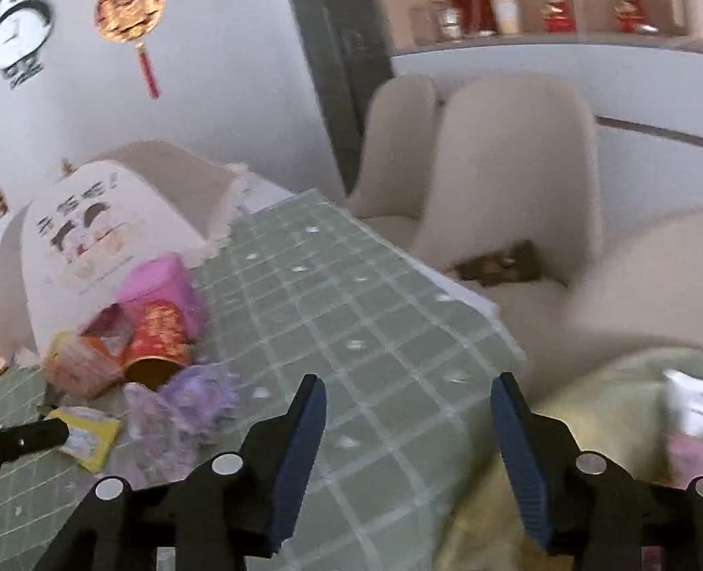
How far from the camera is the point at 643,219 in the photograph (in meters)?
0.79

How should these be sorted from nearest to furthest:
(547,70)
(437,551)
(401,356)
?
1. (437,551)
2. (401,356)
3. (547,70)

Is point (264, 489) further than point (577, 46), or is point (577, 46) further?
point (577, 46)

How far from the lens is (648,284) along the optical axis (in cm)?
24.0

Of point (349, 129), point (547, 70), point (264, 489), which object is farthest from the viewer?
point (349, 129)

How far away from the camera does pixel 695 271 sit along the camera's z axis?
21.5 cm

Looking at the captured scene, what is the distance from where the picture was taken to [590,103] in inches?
30.73

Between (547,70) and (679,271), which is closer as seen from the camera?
(679,271)

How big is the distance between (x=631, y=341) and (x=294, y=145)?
2.25 m

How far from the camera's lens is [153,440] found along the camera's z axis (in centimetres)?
33.1

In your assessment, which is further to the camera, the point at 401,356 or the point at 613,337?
the point at 401,356

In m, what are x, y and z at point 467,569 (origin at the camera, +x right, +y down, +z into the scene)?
(0.076, 0.204, 0.239)

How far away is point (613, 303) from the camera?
258 millimetres

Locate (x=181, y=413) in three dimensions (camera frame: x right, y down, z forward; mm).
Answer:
(-142, 103, 310)

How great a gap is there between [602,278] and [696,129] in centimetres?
65.4

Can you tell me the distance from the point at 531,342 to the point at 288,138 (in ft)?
6.19

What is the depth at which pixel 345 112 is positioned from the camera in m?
1.95

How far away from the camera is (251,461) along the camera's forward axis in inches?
3.31

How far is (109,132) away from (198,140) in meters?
0.50

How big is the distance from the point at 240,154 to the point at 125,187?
1614 mm

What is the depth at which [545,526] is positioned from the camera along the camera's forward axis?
0.204 feet

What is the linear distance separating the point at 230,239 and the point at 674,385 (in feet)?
2.19

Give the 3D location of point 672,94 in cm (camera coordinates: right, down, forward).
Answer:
(62.7, -39.0, 58.2)
